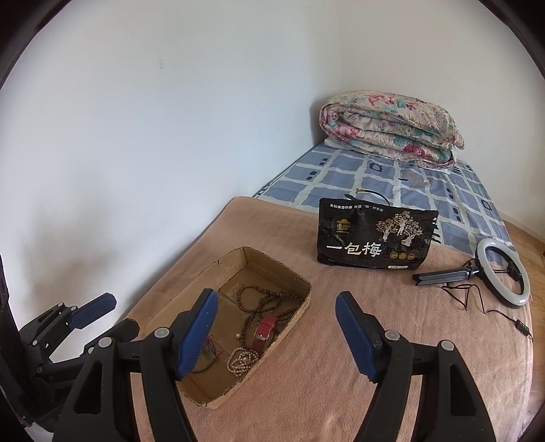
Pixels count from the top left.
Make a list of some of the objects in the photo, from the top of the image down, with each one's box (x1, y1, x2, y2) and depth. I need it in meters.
1. folded floral quilt: [320, 91, 464, 169], 0.749 m
2. blue plaid bed sheet: [254, 143, 515, 256], 0.658 m
3. black snack bag: [317, 198, 438, 270], 0.375 m
4. cardboard box: [143, 247, 311, 409], 0.254 m
5. brown bead necklace: [236, 285, 302, 349], 0.374 m
6. red watch: [252, 315, 278, 356], 0.275 m
7. pearl bead bracelet: [227, 347, 259, 377], 0.278 m

